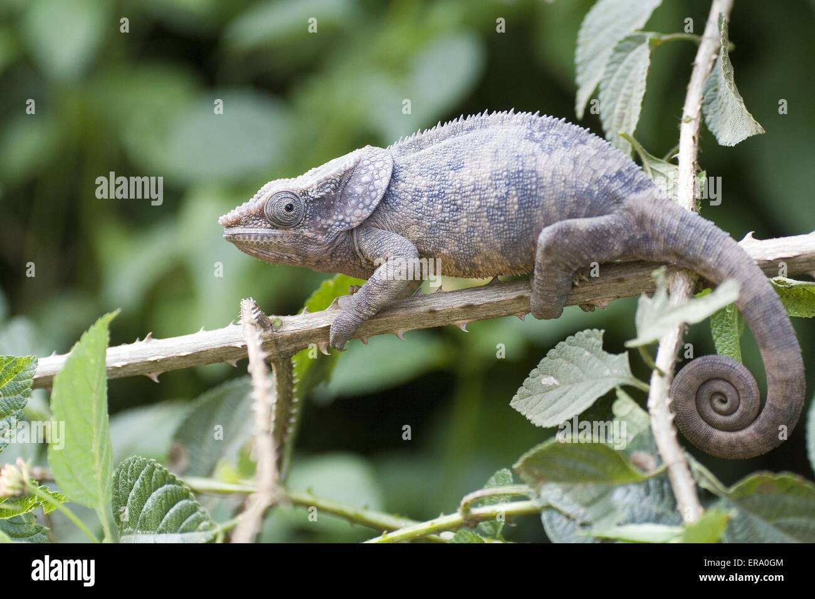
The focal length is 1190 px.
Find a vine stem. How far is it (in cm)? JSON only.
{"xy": [387, 518], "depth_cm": 40.0}
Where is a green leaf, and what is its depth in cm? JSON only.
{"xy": [84, 422], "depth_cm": 31.9}
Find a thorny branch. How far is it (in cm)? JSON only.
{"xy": [260, 431], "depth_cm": 29.0}
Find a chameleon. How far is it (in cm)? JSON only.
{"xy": [532, 233], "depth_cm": 37.4}
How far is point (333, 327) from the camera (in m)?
0.380
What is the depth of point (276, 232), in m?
0.400
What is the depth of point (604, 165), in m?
0.370
